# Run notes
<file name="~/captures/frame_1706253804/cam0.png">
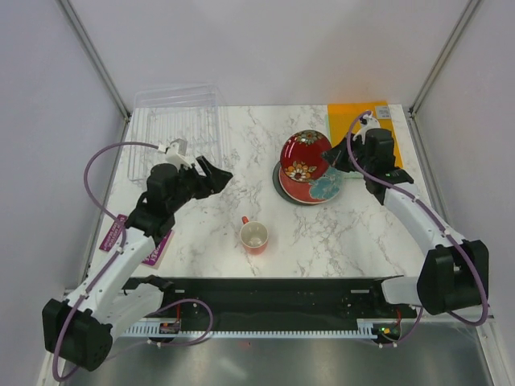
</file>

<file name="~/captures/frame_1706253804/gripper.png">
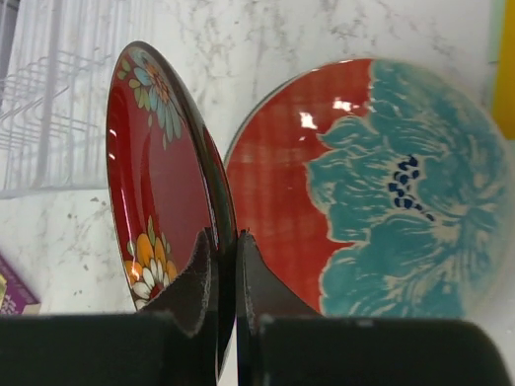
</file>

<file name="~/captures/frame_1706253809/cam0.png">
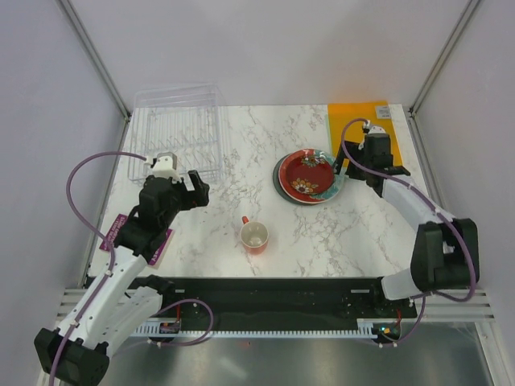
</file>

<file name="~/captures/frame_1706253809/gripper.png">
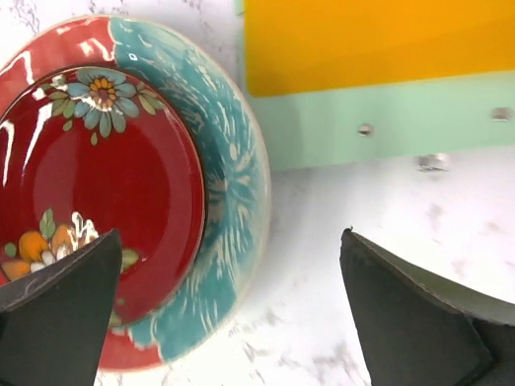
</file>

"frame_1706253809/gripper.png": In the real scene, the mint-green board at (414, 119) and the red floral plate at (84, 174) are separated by 8.0 inches, point to point.
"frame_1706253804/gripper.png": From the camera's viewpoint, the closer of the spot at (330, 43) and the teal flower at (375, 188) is the teal flower at (375, 188).
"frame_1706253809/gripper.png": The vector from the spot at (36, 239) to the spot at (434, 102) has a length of 10.3 inches.
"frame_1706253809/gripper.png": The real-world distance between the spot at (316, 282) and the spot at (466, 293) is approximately 6.5 inches.
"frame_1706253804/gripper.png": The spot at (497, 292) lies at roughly 10.5 inches from the camera.
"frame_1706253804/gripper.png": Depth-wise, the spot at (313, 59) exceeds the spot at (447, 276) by 4.6 inches.
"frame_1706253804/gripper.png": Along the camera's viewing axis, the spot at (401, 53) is 12.5 inches out.
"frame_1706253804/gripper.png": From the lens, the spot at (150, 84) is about 7.1 inches away.
